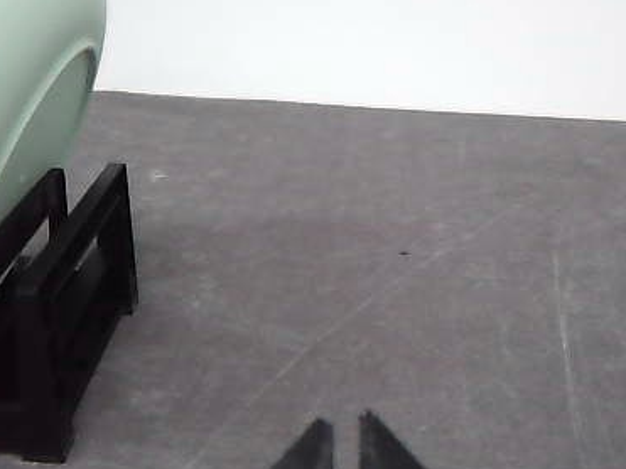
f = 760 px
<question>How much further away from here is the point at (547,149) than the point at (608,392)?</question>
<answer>Roughly 28.9 cm.</answer>
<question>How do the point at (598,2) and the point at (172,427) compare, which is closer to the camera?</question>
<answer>The point at (172,427).</answer>
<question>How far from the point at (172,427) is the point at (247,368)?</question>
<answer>Roughly 5.0 cm.</answer>
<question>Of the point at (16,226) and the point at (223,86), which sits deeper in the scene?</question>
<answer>The point at (223,86).</answer>
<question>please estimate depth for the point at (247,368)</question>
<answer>Roughly 35.5 cm.</answer>
